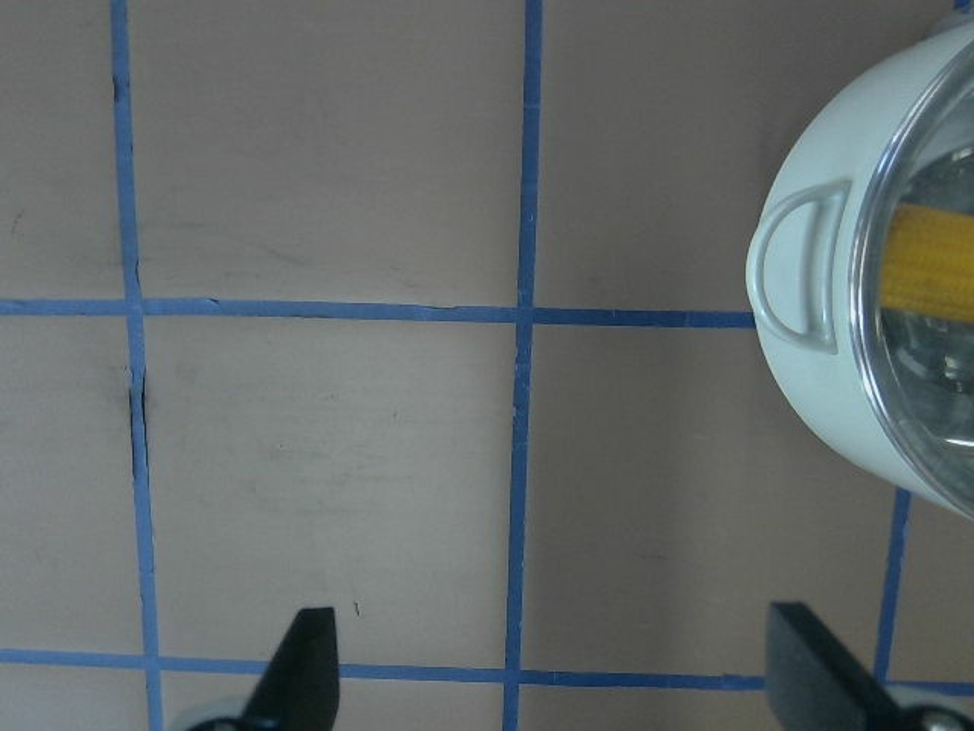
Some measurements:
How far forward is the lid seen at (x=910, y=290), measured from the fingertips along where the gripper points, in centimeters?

~18.0 centimeters.

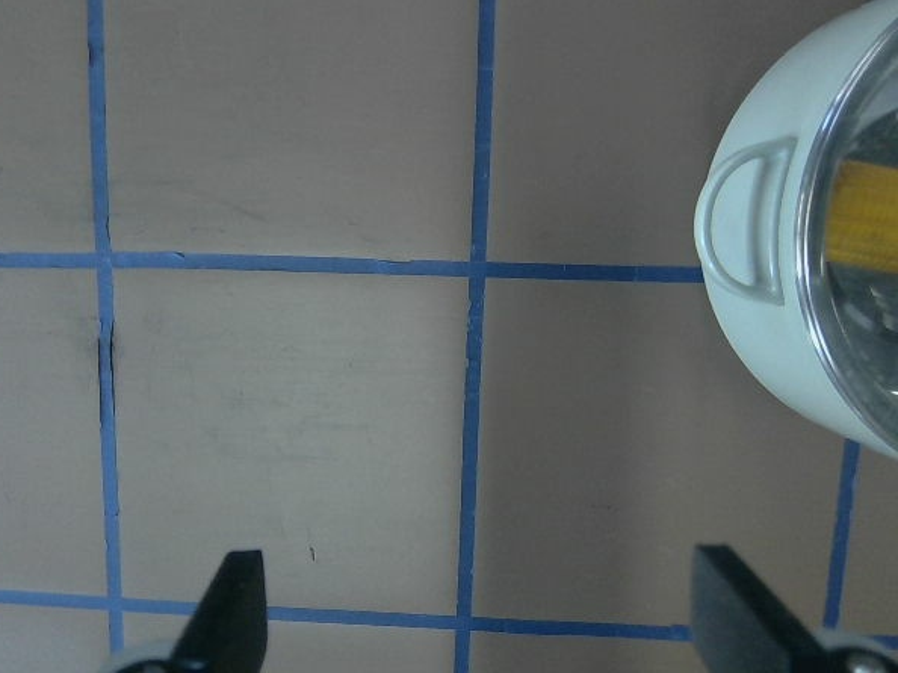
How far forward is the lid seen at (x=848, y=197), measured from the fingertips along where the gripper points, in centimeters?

~18.5 centimeters.

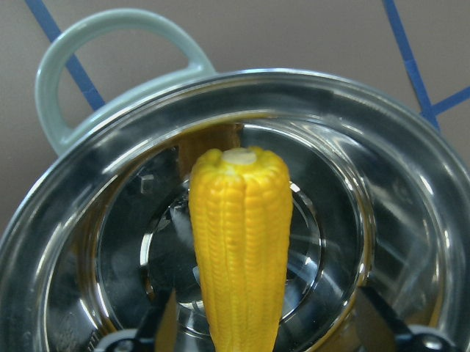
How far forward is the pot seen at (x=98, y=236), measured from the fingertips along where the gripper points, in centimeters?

~5.2 centimeters.

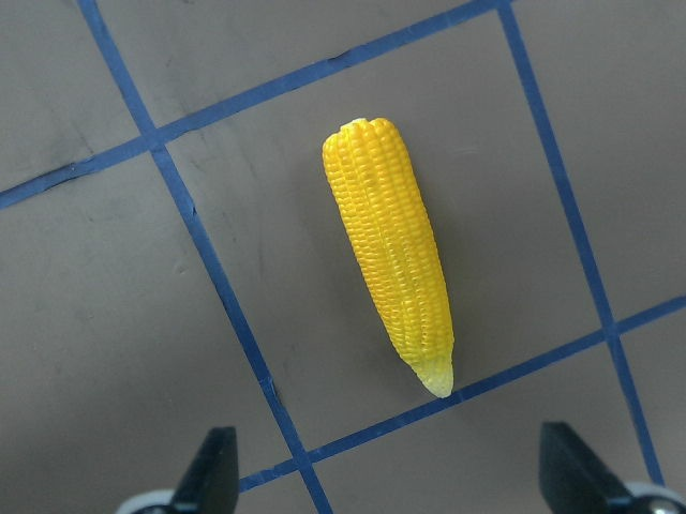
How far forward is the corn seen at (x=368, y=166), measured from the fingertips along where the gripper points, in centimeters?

~13.1 centimeters.

